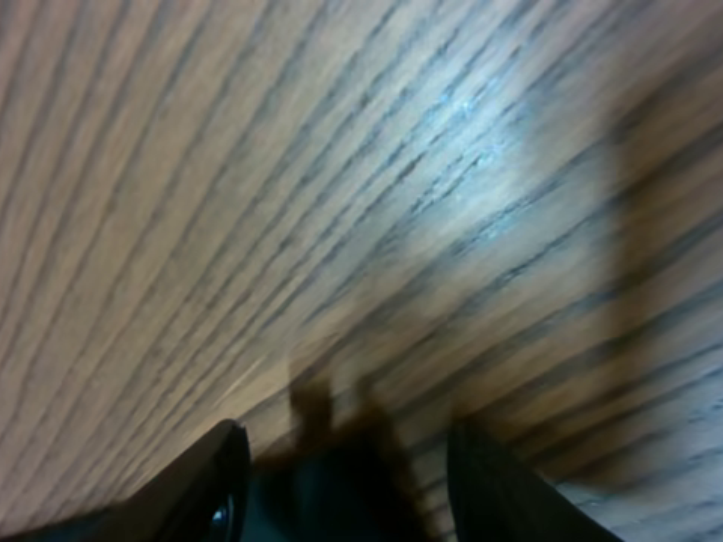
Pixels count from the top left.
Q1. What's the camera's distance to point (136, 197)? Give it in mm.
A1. Roughly 115 millimeters.

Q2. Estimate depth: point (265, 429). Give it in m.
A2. It's 0.117 meters away.

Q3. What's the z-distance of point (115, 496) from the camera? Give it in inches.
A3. That's 5.8 inches.

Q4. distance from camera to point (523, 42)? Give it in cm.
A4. 7.6 centimeters, roughly.

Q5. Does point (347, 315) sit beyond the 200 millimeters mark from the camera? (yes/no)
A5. No.

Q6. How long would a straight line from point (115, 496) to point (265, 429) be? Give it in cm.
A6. Somewhere around 6.9 centimeters.

